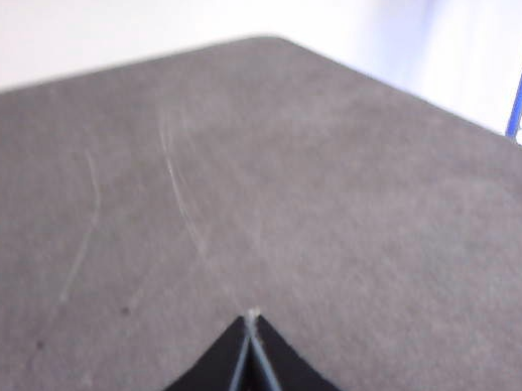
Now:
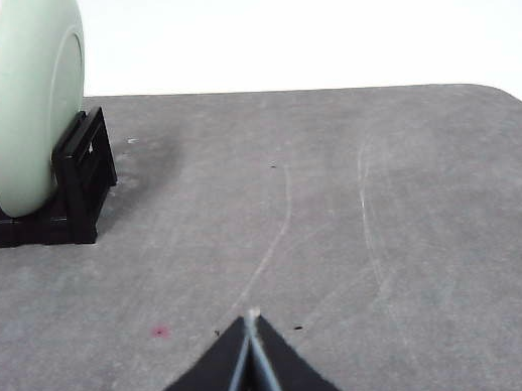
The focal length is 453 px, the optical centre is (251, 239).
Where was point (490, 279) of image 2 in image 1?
[290, 212]
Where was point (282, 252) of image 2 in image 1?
[97, 242]
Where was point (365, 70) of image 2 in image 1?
[151, 39]
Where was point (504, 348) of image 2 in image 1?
[308, 268]
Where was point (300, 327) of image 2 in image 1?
[127, 309]
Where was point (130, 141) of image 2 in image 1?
out of view
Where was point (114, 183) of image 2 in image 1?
out of view
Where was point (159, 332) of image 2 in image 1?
out of view
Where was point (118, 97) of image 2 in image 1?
out of view
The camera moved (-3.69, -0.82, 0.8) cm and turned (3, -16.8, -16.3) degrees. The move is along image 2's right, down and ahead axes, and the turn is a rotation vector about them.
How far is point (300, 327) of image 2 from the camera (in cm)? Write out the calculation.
Same point in image 1: (127, 309)
Lens distortion: small
Corrected for the turn = (127, 309) rotated by (-3, 16.8, 16.3) degrees = (243, 312)
Shift in x = 243 - 300 = -57 px
Pixels from centre = 243 - 251 = -8 px
Depth = (focal length * move right - pixels from centre * move ahead) / shift = (453 * (-3.69) - (-8) * 0.8) / (-57) = (-1671.57 - (-6.4)) / (-57) = -1665.17 / (-57) = 29.2 cm
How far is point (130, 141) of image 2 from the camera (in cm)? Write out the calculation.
Same point in image 1: out of view, so can't triangulate
Estimated depth ~ 57.0 cm
